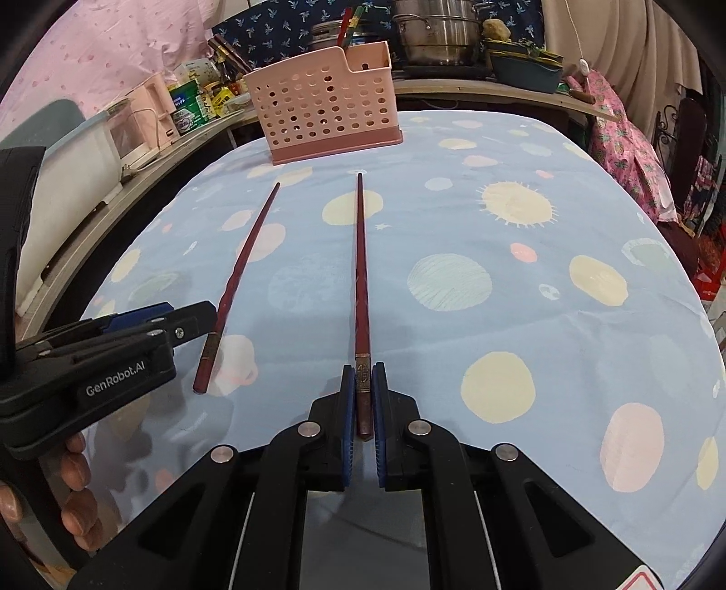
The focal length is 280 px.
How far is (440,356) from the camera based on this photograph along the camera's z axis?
0.422 feet

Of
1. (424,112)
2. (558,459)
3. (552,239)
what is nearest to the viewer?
(558,459)

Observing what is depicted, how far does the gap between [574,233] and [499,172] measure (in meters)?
0.104

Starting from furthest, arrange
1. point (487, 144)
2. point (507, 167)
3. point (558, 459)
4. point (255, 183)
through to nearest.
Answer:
point (255, 183) > point (487, 144) > point (507, 167) > point (558, 459)

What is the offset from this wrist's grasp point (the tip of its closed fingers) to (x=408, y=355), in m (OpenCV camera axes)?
(0.020, -0.012, 0.004)

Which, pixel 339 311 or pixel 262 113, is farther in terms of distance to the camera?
pixel 262 113

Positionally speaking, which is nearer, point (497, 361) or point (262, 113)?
point (497, 361)

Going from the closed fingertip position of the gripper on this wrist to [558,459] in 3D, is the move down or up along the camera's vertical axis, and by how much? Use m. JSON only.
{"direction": "down", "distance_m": 0.028}

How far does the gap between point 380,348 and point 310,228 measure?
12.4 centimetres

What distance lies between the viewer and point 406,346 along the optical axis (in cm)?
13.6

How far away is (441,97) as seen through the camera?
1.804 ft

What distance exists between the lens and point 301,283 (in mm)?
178

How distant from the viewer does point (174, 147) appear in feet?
1.630

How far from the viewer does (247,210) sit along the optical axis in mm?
265

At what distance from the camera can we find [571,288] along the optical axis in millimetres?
135

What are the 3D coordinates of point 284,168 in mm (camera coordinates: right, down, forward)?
(-104, -177, 324)

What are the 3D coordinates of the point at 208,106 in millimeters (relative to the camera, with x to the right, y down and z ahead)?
(-591, -751, 741)

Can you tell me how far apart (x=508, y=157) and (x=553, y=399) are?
0.264m

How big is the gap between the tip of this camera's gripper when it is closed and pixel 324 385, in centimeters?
2.1

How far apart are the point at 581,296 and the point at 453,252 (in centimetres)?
8.8

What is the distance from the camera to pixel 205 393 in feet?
0.450

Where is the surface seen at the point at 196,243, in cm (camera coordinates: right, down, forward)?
(-17.4, -6.3, 24.8)

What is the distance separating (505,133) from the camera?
0.309 meters

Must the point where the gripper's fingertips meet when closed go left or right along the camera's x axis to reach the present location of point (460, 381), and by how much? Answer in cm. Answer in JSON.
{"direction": "right", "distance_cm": 4.2}

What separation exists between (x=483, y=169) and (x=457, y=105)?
0.532 meters

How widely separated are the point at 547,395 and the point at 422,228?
0.136 m

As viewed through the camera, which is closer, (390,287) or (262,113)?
(390,287)
